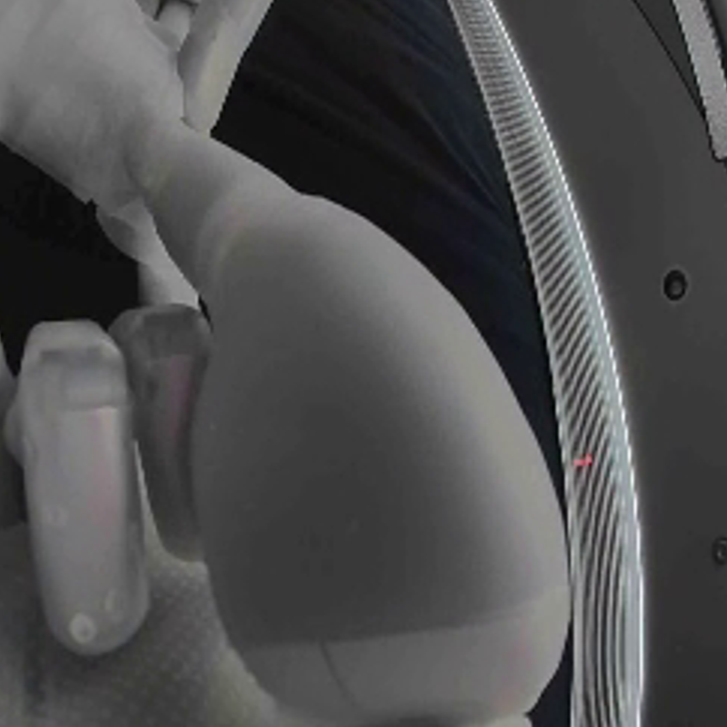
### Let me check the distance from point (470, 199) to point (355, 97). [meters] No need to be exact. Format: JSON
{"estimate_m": 0.5}

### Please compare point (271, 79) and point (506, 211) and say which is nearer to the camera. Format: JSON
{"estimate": "point (271, 79)"}

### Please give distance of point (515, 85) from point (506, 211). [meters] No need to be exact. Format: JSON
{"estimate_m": 0.5}

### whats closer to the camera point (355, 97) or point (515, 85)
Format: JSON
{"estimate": "point (355, 97)"}

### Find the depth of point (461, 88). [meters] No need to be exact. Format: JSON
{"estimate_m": 1.6}

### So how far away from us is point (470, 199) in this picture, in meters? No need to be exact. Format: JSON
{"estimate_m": 1.4}

